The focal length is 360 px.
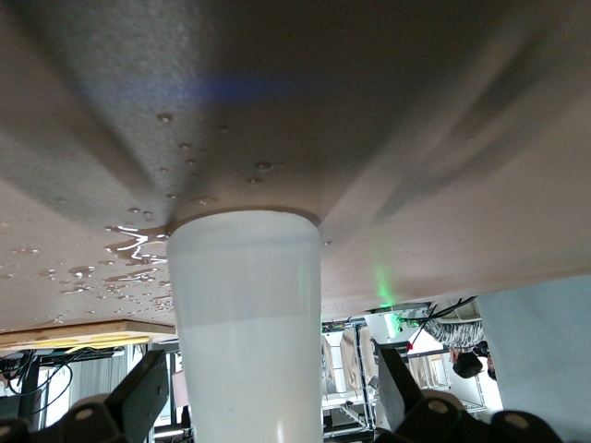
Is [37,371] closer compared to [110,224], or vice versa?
[110,224]

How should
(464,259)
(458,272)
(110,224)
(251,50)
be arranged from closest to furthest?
(251,50) < (110,224) < (464,259) < (458,272)

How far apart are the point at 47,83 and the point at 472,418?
136mm

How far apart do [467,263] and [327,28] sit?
374 mm

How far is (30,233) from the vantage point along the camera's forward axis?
0.455 ft

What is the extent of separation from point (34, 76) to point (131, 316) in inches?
18.97

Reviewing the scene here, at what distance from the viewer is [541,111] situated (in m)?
0.094

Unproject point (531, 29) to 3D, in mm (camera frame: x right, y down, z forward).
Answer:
(43, -36, 66)

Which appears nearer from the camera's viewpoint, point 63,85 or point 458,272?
point 63,85

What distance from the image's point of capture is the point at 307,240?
0.155 metres

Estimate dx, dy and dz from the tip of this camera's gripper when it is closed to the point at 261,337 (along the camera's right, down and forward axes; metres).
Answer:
(-0.003, -0.017, -0.031)

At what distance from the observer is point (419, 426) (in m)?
0.094

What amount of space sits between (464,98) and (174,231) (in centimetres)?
12.2

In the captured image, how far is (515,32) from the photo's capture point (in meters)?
0.066

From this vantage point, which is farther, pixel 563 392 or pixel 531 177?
pixel 563 392

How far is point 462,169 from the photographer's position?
4.99 inches

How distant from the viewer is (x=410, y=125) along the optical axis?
0.308ft

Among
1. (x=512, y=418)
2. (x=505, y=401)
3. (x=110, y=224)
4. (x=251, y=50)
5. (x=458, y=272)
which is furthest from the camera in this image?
(x=505, y=401)

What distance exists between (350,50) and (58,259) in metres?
0.180

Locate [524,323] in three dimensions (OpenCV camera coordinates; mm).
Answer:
(1066, 472, 1660)

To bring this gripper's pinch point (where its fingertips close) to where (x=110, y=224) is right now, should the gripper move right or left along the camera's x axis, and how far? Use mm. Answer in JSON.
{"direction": "left", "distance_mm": 63}

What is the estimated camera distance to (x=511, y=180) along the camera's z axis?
14.4cm

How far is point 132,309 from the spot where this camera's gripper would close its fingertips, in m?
0.314

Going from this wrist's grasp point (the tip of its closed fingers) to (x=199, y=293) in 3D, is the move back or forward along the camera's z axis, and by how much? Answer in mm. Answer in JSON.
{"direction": "back", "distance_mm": 22}

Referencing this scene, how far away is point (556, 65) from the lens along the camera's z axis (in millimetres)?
76

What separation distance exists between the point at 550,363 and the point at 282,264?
185.0 cm

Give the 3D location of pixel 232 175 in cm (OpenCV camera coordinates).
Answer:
(-2.0, -1.5, 11.1)
